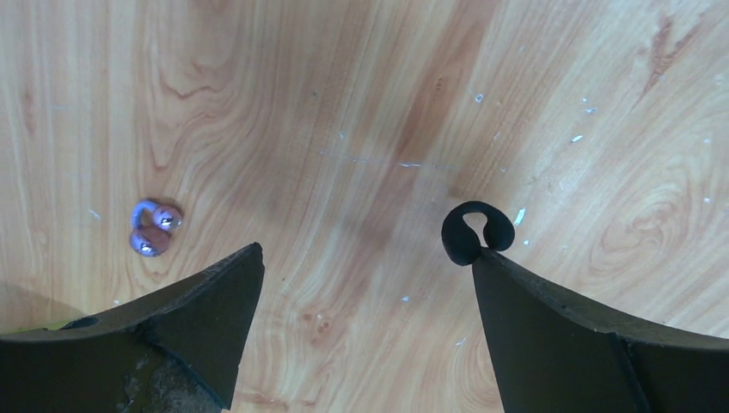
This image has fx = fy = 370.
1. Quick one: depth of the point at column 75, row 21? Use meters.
0.15
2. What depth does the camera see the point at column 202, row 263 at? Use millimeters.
205
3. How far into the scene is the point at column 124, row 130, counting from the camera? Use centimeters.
17
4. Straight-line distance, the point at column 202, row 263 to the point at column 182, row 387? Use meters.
0.13
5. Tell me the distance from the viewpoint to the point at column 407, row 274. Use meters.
0.18
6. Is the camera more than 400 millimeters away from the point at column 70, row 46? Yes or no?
no
